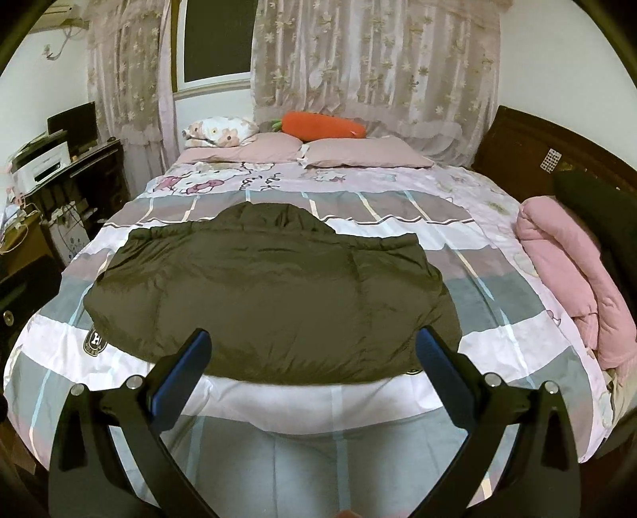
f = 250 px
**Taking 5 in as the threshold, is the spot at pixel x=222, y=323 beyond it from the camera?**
Yes.

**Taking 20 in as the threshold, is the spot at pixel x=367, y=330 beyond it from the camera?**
No.

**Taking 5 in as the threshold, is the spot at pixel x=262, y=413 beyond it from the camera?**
Yes.

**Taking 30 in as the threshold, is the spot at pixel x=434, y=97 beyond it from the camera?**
Yes.

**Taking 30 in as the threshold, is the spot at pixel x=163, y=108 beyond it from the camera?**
Yes.

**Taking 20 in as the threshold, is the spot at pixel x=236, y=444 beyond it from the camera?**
No.

